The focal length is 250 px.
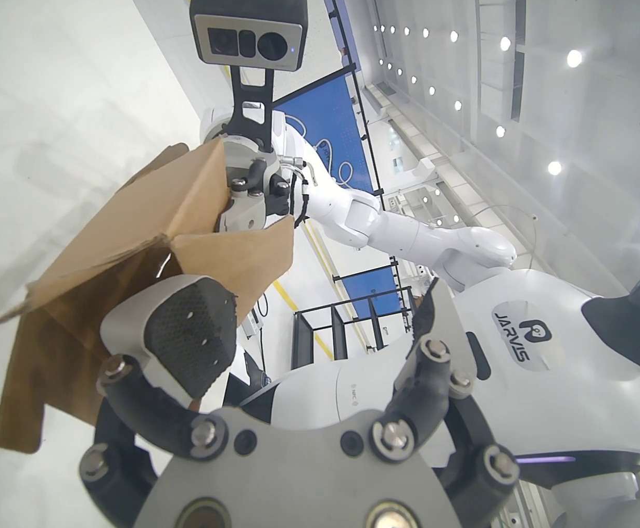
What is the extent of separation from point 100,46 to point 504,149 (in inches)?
214.54

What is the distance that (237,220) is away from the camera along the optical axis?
0.13 m

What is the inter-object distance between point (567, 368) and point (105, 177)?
0.61 meters

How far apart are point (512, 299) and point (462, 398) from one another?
14.67 inches

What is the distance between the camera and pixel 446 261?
1.677 ft

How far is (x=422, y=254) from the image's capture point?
505mm

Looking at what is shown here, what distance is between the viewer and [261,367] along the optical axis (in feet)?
5.40

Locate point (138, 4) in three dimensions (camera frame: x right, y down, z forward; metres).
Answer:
(-1.091, -1.588, 1.293)

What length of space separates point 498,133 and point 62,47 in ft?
17.96

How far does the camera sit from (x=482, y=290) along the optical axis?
0.41 meters

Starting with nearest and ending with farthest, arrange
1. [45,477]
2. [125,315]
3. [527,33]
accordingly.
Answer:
[125,315] → [45,477] → [527,33]

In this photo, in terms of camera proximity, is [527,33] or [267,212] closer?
[267,212]

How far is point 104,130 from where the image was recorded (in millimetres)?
298

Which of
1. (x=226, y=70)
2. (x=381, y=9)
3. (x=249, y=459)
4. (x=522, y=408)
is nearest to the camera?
(x=249, y=459)

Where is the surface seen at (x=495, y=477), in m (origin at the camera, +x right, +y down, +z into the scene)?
(0.043, 0.052, 0.058)

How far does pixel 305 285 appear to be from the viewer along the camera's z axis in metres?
2.96

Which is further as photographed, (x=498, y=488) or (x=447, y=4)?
(x=447, y=4)

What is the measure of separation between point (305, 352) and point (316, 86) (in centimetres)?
263.2

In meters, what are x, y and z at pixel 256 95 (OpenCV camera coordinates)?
(-0.053, -0.141, 0.202)

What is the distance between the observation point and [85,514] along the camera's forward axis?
0.17m

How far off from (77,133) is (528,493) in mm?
5137

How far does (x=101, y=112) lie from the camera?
0.30 meters

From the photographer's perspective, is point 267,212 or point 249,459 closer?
point 249,459
